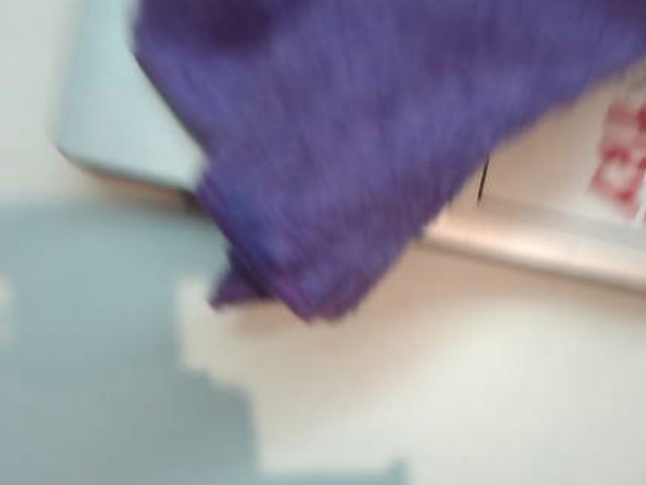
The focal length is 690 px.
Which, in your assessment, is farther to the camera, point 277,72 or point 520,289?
point 520,289

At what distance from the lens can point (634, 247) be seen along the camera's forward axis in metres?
0.231

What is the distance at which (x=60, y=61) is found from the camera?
0.832 ft

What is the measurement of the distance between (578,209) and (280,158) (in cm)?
11.8

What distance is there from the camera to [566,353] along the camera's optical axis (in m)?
0.247

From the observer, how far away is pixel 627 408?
246 millimetres

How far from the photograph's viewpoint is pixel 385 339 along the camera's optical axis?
0.249 metres

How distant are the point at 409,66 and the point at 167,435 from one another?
16.0cm

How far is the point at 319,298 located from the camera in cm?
16.8

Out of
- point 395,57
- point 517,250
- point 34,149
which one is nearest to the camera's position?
point 395,57

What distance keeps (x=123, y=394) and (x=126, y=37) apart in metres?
0.124

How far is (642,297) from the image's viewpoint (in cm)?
24.8

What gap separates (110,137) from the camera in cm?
23.2

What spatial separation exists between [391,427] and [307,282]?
0.338 ft

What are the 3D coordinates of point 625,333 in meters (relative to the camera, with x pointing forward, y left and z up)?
(0.247, -0.109, -0.033)

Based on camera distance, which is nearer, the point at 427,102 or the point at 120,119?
the point at 427,102

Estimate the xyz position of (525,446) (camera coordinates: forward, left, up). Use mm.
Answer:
(246, -73, -73)

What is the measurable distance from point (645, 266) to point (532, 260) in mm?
37

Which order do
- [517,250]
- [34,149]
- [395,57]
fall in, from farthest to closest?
[34,149] → [517,250] → [395,57]

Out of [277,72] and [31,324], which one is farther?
[31,324]

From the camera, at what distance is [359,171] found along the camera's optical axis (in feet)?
0.526

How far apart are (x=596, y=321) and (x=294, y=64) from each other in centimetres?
15.2

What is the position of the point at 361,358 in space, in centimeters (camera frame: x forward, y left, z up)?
(24.8, -1.4, -4.2)
